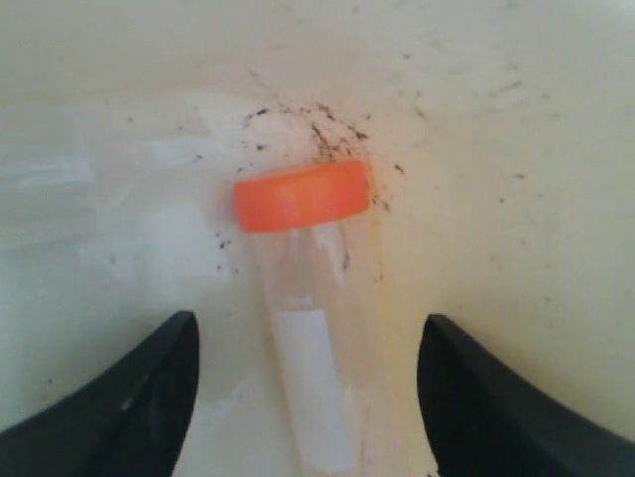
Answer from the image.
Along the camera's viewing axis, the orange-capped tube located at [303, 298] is 0.138 m out.
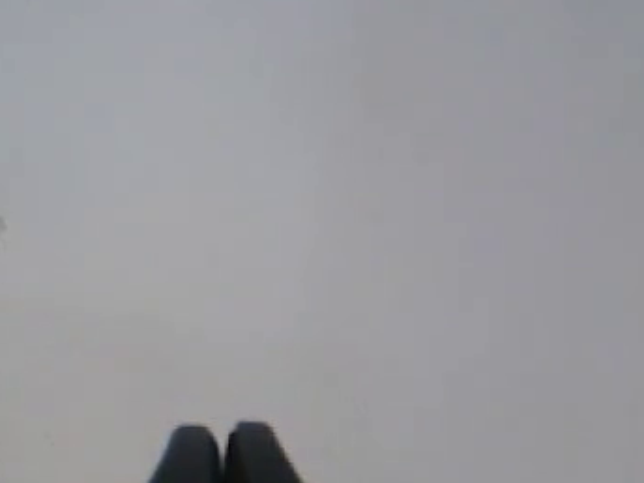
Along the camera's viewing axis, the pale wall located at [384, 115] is 0.615 m out.
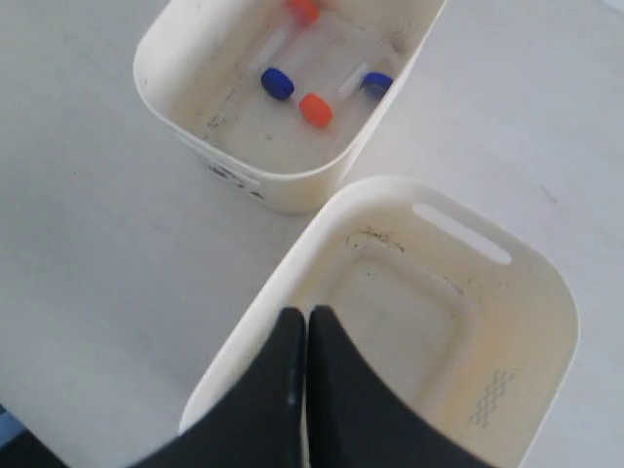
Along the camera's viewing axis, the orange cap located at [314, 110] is 0.476 m out.
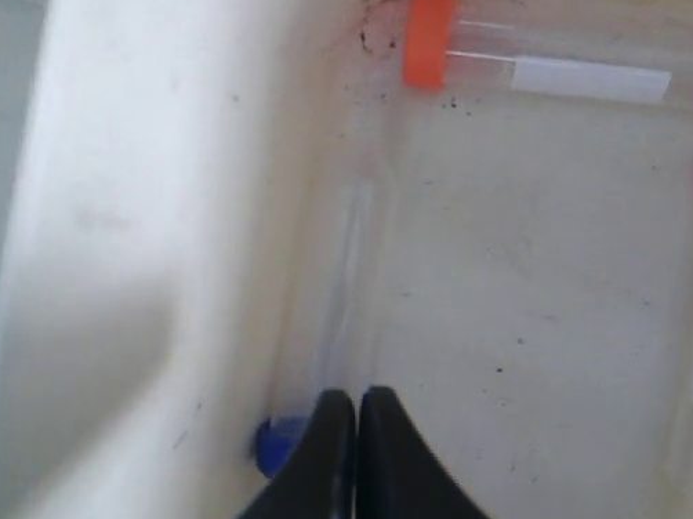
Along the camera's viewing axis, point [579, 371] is 0.224 m out.
